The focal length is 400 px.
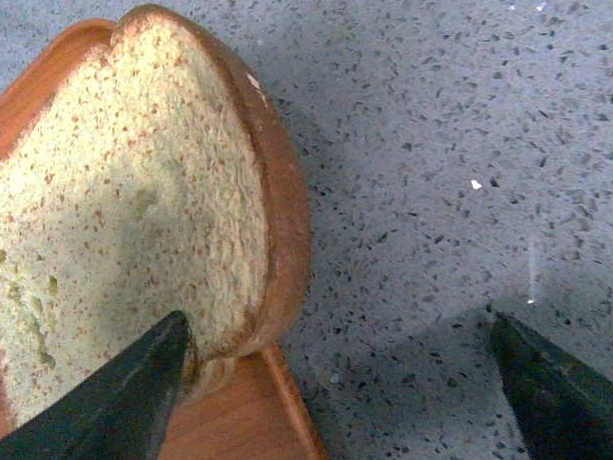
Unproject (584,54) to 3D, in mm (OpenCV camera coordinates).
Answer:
(71, -45, 102)

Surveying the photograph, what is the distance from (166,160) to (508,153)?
3.55 inches

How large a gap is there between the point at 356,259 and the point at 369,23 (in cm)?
7.4

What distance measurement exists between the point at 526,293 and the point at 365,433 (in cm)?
5.8

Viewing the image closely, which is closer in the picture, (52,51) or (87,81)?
(87,81)

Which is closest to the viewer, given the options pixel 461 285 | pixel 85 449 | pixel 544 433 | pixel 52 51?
pixel 85 449

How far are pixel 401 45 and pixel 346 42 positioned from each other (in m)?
0.018

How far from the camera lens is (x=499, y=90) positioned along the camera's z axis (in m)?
0.108

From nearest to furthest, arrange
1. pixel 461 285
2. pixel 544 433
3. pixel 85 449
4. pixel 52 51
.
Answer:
1. pixel 85 449
2. pixel 544 433
3. pixel 461 285
4. pixel 52 51

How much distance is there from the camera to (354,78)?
0.125 m

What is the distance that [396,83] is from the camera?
0.120 meters

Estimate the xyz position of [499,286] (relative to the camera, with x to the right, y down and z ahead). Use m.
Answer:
(0.050, 0.015, 0.103)

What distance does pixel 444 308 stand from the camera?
10.7cm

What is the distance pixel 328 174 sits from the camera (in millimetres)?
125

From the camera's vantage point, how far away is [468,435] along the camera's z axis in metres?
0.102

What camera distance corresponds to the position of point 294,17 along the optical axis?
136 mm

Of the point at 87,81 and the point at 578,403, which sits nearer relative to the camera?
the point at 578,403

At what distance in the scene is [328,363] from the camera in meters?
0.118

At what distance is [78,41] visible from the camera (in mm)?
166

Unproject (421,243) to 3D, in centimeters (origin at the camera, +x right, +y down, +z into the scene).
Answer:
(3.2, 0.4, 11.2)

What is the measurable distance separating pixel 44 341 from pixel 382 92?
136 millimetres

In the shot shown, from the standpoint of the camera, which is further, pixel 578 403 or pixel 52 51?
pixel 52 51
